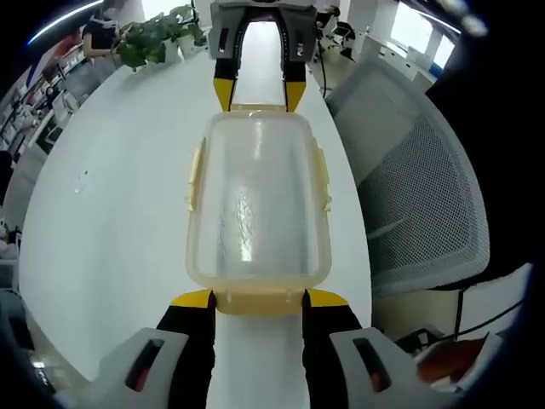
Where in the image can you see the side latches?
[195, 177]

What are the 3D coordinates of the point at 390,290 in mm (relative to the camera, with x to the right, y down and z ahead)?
(193, 133, 211)

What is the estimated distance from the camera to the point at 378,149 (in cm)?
27.6

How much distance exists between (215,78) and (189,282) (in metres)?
0.242

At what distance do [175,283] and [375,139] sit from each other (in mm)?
409

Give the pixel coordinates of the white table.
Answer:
(111,204)

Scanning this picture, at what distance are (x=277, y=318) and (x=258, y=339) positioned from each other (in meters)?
0.038

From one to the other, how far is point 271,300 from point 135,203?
275 mm

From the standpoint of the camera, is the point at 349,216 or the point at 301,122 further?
the point at 349,216

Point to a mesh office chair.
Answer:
(417, 187)

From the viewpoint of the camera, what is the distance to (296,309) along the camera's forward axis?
111mm

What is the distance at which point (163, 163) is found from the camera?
0.925 ft

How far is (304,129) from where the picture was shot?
0.613 feet

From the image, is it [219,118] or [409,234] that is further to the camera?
[409,234]

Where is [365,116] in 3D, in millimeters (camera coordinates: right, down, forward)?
(203, -185, 297)

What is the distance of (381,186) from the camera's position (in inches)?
10.54

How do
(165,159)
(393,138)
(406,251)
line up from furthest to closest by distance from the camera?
(165,159)
(393,138)
(406,251)

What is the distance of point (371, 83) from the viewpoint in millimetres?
260

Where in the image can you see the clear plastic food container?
[258,200]

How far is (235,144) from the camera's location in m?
0.182

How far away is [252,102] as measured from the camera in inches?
14.03
